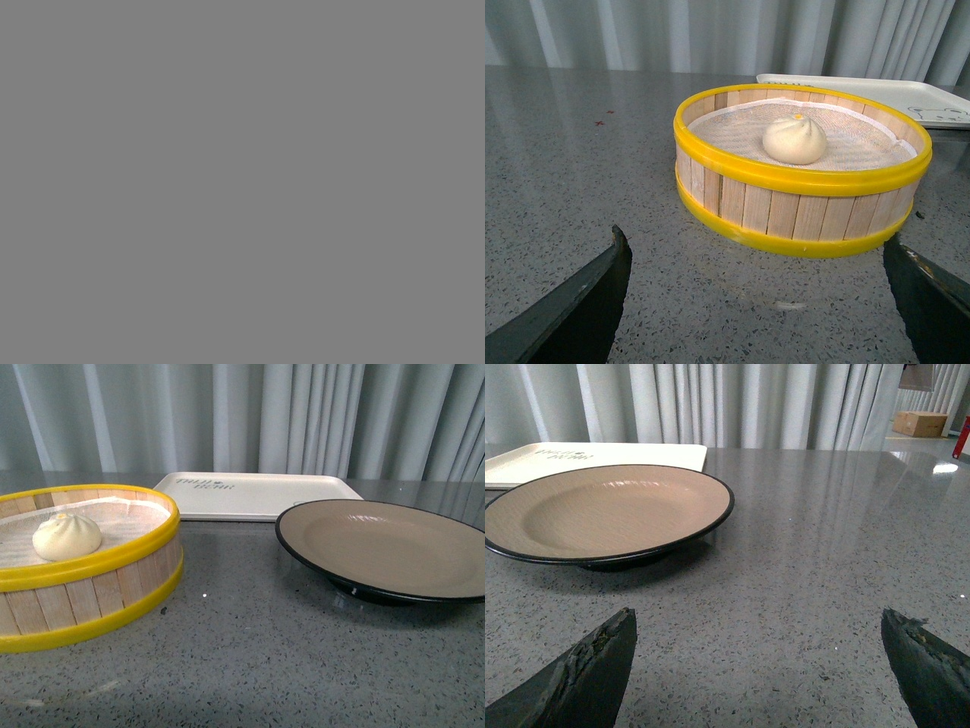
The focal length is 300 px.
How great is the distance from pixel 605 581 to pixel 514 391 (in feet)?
2.332

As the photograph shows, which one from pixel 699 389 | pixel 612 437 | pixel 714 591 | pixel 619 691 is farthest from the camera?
pixel 612 437

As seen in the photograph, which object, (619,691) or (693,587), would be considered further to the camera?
(693,587)

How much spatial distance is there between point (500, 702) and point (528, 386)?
784 millimetres

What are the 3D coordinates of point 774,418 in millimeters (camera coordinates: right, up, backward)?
(109, 307, -701)

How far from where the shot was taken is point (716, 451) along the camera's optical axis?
678 mm

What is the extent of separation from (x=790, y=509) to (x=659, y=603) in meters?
0.238

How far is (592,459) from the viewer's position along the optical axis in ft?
1.962

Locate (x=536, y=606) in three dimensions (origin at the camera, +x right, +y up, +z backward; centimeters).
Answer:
(-14.5, -4.3, -22.7)

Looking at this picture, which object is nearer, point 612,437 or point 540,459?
point 540,459

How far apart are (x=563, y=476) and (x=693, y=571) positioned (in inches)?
7.77

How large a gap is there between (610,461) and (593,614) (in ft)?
1.454

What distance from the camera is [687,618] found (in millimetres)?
218

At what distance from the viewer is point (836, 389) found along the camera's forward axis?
0.646 m

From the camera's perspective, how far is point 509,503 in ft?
0.903

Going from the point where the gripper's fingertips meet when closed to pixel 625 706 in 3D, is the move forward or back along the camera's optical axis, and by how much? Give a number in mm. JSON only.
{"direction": "forward", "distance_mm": 60}

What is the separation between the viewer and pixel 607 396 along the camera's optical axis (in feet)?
2.147

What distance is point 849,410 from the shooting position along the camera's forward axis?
66.3 cm

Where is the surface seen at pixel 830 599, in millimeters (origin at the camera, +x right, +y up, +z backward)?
(82, -40, -240)

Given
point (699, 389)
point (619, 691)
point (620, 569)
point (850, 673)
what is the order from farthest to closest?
point (699, 389)
point (620, 569)
point (850, 673)
point (619, 691)

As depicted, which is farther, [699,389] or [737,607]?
[699,389]

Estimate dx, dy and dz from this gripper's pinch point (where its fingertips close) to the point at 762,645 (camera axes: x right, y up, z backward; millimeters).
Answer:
(15, -40, -97)

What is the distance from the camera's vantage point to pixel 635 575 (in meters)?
0.263

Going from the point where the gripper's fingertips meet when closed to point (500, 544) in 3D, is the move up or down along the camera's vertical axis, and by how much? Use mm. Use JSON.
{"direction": "up", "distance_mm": 26}

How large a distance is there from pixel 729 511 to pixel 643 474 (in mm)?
162

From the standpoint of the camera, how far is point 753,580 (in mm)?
260

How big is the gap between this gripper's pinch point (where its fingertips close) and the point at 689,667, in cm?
10.0
